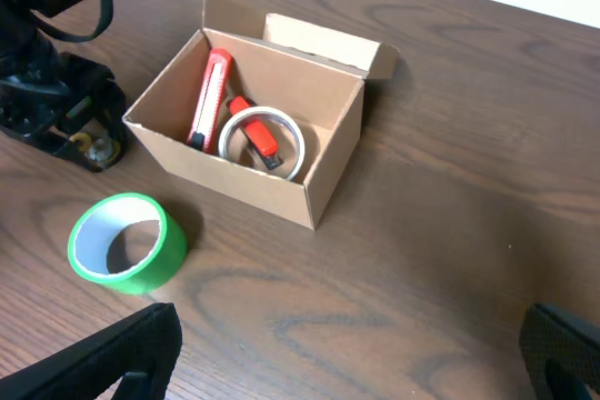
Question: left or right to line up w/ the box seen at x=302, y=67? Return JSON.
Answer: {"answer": "left"}

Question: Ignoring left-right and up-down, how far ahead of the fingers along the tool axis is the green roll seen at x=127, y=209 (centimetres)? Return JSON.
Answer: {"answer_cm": 25.6}

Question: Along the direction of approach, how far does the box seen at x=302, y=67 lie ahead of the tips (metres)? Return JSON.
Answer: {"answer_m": 0.331}

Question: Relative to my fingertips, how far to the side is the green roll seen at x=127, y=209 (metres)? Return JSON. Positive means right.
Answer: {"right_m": -0.228}

